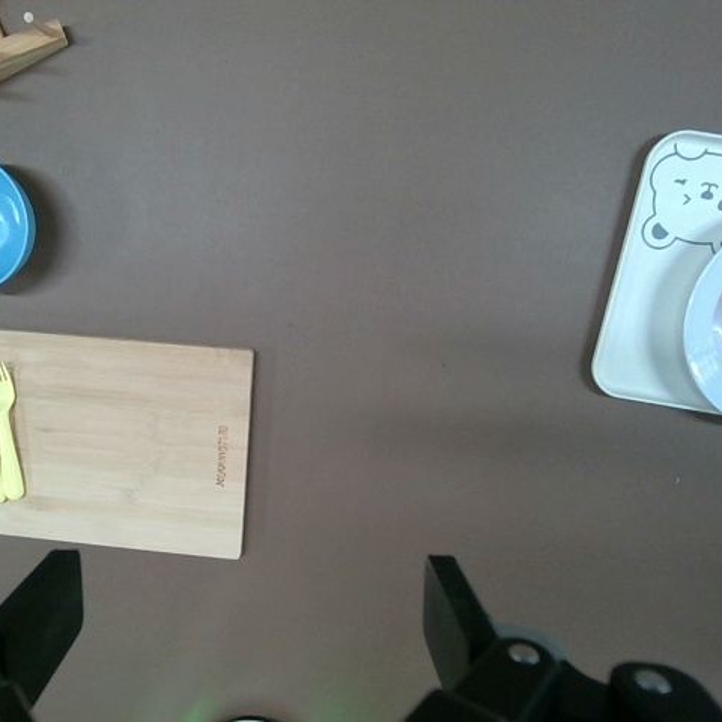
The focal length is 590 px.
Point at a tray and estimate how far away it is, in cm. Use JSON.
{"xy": [701, 191], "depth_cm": 56.6}
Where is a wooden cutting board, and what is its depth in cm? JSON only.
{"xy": [130, 429], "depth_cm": 63.5}
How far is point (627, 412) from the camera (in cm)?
61.0
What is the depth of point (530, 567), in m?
0.646
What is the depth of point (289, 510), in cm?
65.0
